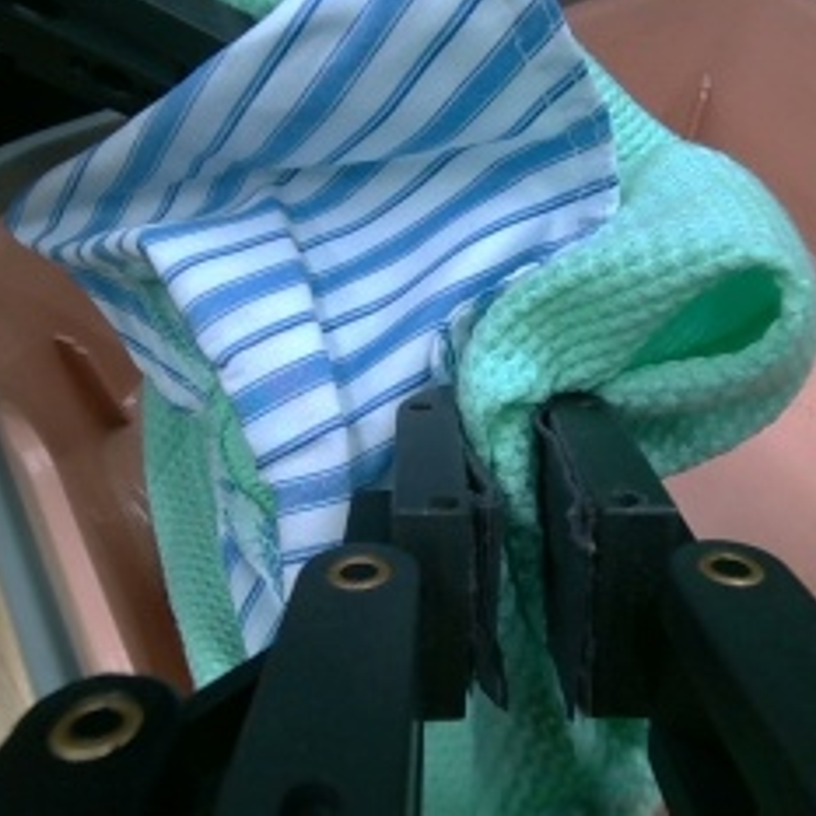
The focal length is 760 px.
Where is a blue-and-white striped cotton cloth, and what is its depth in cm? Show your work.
Location: (369, 162)
Endpoints: (171, 398), (589, 85)
Size in the image = sqrt((589 - 171)^2 + (398 - 85)^2) = 522 px
Actual size: about 7.3 cm
Depth = focal length * actual size / size in the image = 760 * 7.3 / 522 = 10.6 cm
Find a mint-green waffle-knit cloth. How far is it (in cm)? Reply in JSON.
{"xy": [663, 320], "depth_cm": 9.3}
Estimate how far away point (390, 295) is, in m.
0.10
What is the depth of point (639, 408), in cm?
9.8
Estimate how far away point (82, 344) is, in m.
0.21
